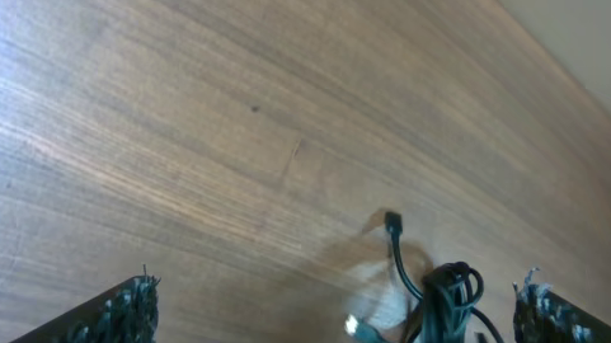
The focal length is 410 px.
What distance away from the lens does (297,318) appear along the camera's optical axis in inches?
13.44

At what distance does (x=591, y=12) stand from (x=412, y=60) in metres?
0.24

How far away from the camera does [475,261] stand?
0.44m

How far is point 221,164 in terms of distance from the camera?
32.1 cm

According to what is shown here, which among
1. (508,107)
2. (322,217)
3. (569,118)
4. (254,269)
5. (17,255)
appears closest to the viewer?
(17,255)

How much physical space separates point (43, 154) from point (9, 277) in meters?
0.07

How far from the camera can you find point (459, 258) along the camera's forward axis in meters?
0.43

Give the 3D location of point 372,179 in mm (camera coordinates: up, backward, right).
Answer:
(-8, -383, 64)

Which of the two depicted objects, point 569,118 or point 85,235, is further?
point 569,118

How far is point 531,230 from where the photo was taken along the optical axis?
1.592 ft

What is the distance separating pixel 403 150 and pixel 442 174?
58mm

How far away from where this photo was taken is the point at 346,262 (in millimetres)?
365

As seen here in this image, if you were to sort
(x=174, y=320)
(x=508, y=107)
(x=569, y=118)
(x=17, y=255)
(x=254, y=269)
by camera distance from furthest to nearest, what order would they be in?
(x=569, y=118), (x=508, y=107), (x=254, y=269), (x=174, y=320), (x=17, y=255)

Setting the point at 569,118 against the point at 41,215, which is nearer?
the point at 41,215

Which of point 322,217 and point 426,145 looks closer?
point 322,217

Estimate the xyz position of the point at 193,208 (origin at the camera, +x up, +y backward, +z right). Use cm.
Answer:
(-2.7, -31.0, -8.0)

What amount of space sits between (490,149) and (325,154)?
0.724ft

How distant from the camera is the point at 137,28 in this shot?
0.30 meters

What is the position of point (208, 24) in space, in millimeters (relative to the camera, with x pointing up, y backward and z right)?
(114, -322, -74)

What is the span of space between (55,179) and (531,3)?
1.702 ft

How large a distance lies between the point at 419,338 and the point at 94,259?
286 mm

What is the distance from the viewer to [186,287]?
0.30 metres

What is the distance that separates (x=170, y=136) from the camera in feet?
1.00
